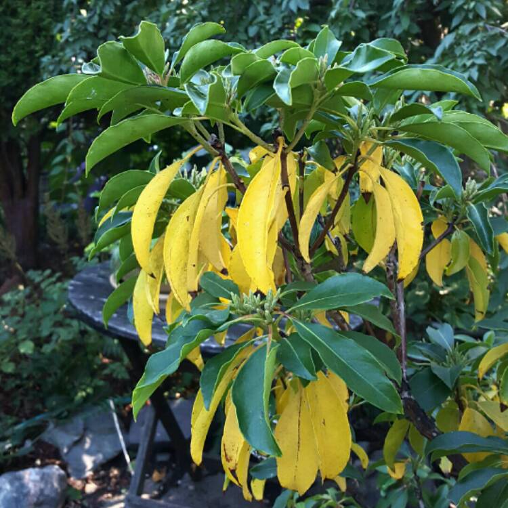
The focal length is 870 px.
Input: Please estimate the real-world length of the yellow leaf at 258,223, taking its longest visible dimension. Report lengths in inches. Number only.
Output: 5.2
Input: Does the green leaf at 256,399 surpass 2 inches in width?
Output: no
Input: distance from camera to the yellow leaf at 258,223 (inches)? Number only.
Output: 31.0
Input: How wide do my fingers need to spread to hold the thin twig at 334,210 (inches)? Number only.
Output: 0.2
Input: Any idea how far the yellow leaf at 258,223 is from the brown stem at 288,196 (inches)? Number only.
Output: 3.1
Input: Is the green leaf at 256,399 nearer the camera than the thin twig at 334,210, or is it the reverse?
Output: green leaf
